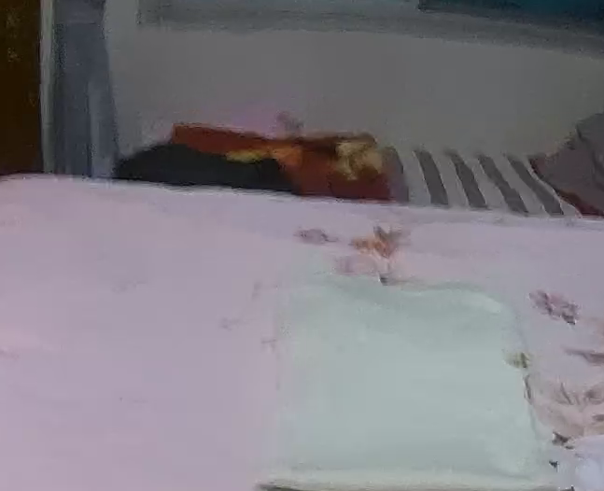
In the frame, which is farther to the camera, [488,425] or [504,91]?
[504,91]

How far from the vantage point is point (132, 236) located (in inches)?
28.98

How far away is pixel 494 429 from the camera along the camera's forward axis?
389 mm

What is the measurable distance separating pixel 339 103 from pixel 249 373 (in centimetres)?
181.7

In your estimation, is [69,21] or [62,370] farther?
[69,21]

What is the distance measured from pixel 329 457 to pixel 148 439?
131 mm

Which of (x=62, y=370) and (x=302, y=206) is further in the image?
(x=302, y=206)

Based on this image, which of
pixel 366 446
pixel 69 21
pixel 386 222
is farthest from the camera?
pixel 69 21

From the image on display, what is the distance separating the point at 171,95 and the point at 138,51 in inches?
7.45

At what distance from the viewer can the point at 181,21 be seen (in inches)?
85.45

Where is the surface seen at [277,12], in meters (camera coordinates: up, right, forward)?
(0.757, -0.103, 2.162)

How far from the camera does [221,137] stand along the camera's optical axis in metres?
1.830

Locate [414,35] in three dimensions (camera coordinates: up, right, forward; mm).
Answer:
(689, 339, 2159)

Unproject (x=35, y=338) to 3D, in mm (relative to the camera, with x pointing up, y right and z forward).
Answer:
(-69, -224, 540)

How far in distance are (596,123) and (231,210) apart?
1.548 m

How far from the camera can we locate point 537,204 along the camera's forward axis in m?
1.748

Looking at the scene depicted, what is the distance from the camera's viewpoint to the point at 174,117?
7.369ft

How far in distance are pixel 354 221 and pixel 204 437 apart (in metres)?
0.414

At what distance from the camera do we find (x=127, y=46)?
2186 mm

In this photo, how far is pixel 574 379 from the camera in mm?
502

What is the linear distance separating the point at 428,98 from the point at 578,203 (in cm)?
66.8

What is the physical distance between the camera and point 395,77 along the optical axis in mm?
2197

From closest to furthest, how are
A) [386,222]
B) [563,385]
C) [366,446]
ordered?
1. [366,446]
2. [563,385]
3. [386,222]
